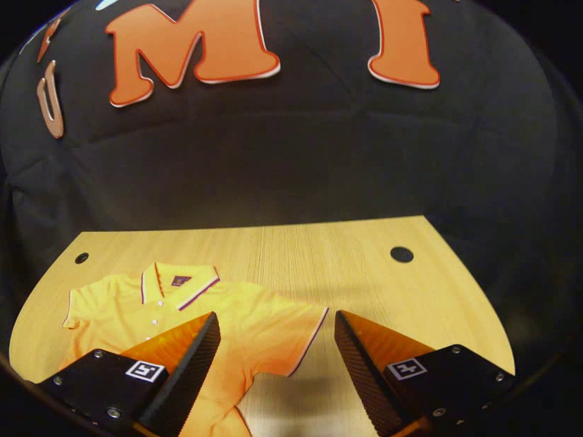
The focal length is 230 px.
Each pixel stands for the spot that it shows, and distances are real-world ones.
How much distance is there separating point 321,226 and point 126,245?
545mm

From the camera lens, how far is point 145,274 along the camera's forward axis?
0.390 metres

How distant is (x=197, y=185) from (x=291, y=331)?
1.284 ft

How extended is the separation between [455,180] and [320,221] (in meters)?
0.382

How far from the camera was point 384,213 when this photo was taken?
548mm

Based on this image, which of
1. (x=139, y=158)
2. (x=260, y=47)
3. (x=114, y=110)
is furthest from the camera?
(x=139, y=158)

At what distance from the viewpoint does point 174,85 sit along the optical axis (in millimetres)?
303

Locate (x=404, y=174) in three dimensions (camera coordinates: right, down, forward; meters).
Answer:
(0.259, -0.111, 0.460)

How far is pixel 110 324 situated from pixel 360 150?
0.614 m

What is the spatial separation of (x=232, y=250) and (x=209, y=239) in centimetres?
8.7

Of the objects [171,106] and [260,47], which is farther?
[171,106]

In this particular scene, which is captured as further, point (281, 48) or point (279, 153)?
point (279, 153)

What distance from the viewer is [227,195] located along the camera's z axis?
500 mm

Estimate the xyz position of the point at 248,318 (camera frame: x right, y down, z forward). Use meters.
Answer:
(-0.065, 0.182, 0.324)

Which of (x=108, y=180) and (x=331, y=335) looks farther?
(x=108, y=180)

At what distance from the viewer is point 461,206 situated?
51.4 centimetres

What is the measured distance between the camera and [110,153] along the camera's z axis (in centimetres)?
39.0

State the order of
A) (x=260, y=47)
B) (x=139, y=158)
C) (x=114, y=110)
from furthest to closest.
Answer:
(x=139, y=158), (x=114, y=110), (x=260, y=47)

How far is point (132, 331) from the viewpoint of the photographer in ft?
0.856

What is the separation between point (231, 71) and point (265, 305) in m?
0.459

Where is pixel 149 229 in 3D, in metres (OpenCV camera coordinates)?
(-0.411, 0.036, 0.563)

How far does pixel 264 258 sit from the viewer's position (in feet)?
1.516

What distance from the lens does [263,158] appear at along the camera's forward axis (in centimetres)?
43.5
